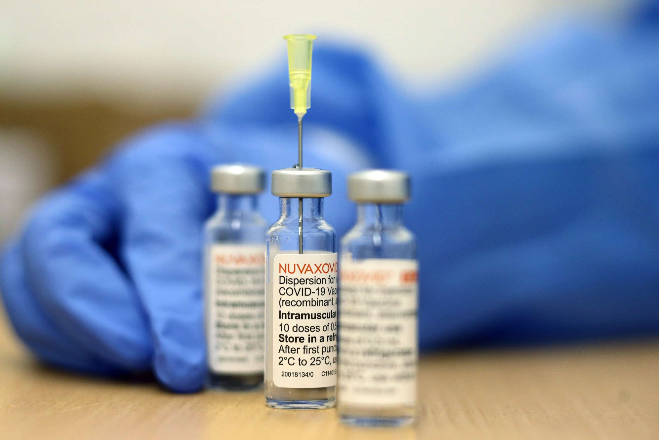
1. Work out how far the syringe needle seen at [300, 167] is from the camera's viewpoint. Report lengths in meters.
0.243 m
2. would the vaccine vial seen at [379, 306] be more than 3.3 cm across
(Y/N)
N
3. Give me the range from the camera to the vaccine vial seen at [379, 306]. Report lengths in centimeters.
22.2 cm
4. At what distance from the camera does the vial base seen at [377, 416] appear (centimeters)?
22.4 cm
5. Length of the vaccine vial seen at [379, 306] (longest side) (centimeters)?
5.3 cm
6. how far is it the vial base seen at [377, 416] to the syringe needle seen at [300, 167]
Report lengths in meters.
0.059 m
